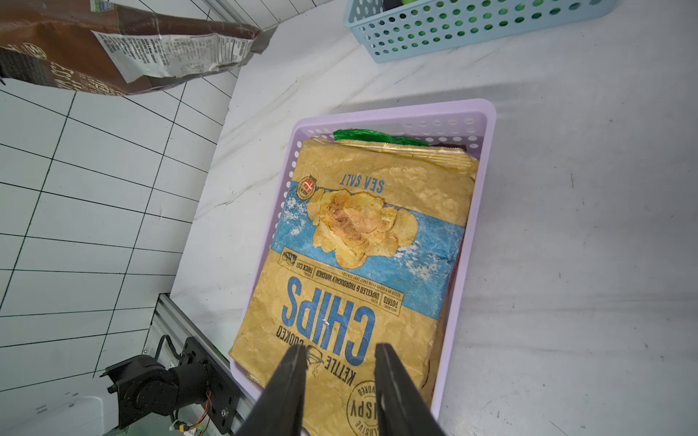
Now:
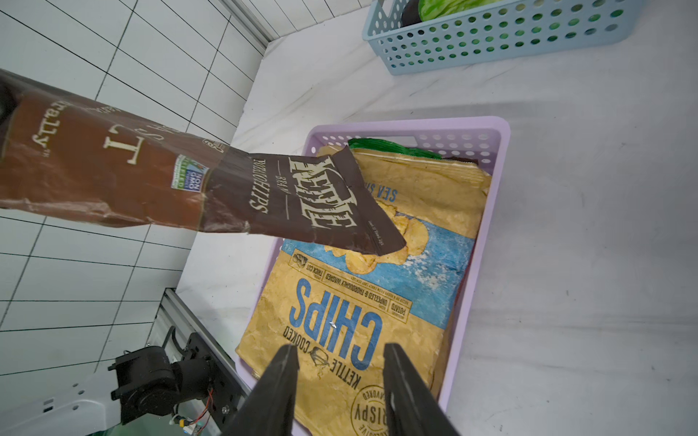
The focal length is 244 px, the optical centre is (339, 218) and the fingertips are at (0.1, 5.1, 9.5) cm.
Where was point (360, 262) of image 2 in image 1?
[350, 257]
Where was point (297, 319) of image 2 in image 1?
[289, 318]
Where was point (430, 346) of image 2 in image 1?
[424, 338]
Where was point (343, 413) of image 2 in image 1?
[338, 411]
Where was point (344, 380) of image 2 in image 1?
[339, 377]
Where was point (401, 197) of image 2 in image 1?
[388, 187]
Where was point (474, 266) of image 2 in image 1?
[465, 254]
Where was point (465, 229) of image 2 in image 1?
[455, 217]
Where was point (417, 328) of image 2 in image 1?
[410, 320]
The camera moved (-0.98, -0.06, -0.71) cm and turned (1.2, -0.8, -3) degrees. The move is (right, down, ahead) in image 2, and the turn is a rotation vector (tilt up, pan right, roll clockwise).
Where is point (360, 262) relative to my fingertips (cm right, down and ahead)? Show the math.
Same point in image 1: (350, 257)
Lens distortion: small
Without the rotation = (350, 257) rotated by (-1.2, 0.8, 3) degrees = (351, 263)
Disparity in x = 351 - 360 = -9 px, too small to triangulate
Estimated depth ~ 26.7 cm
Right of the camera ~ 2.3 cm
Down from the camera ~ 4.6 cm
Offset = (right, down, depth) - fingertips = (2.3, 4.6, 26.7) - (0.1, 5.1, 9.5) = (2.2, -0.5, 17.2) cm
Between the fingers? no
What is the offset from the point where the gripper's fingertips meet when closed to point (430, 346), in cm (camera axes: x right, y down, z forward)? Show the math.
Same point in image 1: (424, 338)
Lens distortion: small
Without the rotation = (424, 338) rotated by (-1.2, 0.8, 3) degrees = (422, 349)
Disparity in x = 422 - 430 = -8 px, too small to triangulate
Estimated depth ~ 22.0 cm
Right of the camera ~ 8.2 cm
Down from the camera ~ 10.8 cm
Offset = (right, down, depth) - fingertips = (8.2, 10.8, 22.0) - (0.1, 5.1, 9.5) = (8.1, 5.7, 12.5) cm
Between the fingers? no
